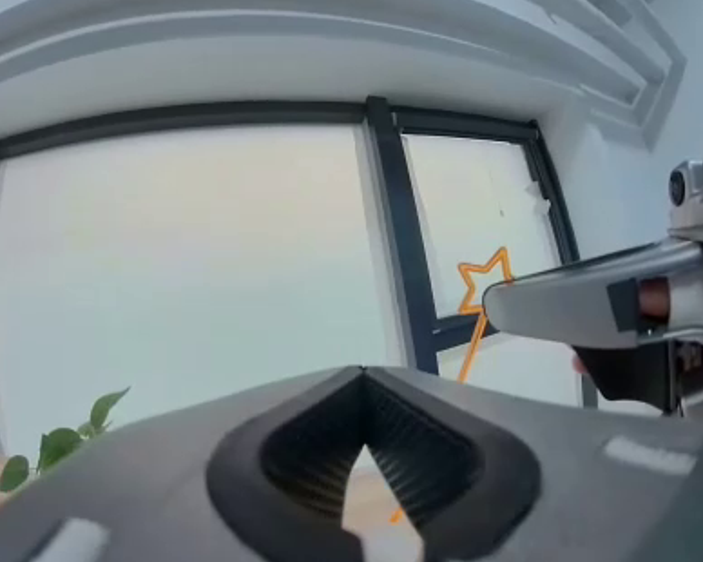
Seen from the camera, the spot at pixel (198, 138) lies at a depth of 30.0 in.
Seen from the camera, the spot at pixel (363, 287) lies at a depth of 34.4 in.
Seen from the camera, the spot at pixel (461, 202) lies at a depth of 38.1 in.
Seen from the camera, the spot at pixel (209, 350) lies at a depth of 29.3 in.
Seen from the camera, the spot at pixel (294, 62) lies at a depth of 24.5 in.
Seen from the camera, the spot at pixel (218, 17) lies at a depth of 19.1 in.
